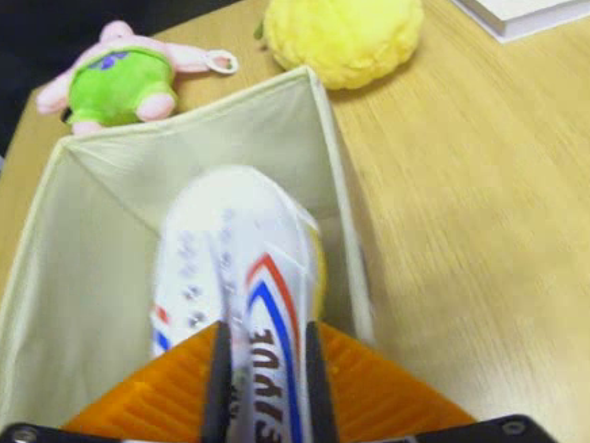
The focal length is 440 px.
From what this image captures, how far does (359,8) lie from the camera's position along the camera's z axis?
36.5cm

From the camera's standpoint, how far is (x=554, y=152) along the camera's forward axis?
1.098 ft

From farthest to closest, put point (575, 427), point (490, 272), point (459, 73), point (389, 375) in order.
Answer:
point (459, 73)
point (490, 272)
point (575, 427)
point (389, 375)

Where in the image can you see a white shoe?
[236,262]

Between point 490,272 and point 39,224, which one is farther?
point 490,272

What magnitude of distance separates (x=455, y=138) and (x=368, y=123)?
0.089 metres

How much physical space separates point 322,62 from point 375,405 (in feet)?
1.215

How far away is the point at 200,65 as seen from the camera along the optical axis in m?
0.526

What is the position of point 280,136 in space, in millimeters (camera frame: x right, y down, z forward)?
(-9, -62, 276)

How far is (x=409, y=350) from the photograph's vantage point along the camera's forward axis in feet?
0.973

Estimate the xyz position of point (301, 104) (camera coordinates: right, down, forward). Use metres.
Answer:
(0.004, -0.080, 0.258)

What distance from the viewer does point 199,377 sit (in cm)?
11.8

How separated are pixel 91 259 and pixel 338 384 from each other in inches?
8.56

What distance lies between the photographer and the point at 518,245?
0.309 metres

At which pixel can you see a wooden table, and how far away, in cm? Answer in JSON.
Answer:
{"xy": [578, 187], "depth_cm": 31.2}

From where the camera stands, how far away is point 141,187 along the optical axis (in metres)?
0.314

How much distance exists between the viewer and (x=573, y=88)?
1.172ft

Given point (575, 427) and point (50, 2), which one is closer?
point (575, 427)

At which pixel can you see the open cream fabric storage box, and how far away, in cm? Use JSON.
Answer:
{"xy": [64, 282], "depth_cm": 24.5}

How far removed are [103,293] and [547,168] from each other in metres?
0.359

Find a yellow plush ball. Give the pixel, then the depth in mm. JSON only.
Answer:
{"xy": [343, 26], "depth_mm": 370}
